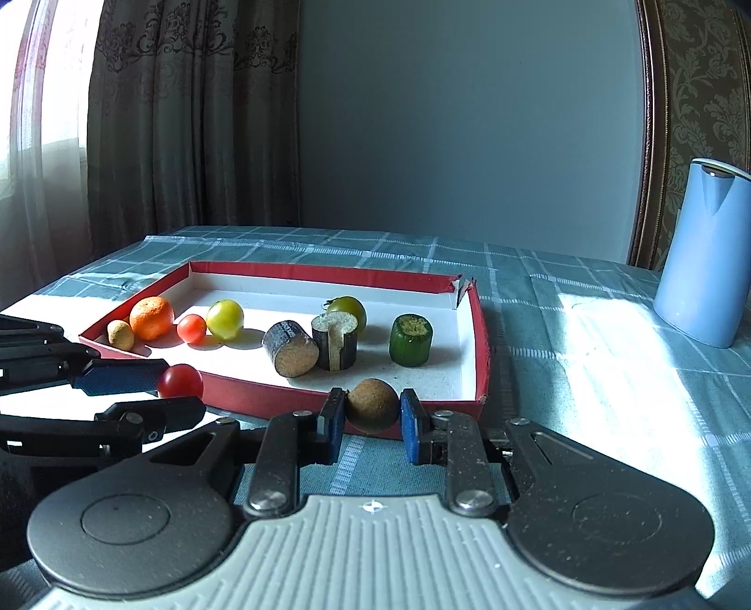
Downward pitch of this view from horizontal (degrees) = 25
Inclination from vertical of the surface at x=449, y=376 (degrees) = 88
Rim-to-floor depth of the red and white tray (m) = 0.03
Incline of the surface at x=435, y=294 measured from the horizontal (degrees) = 71
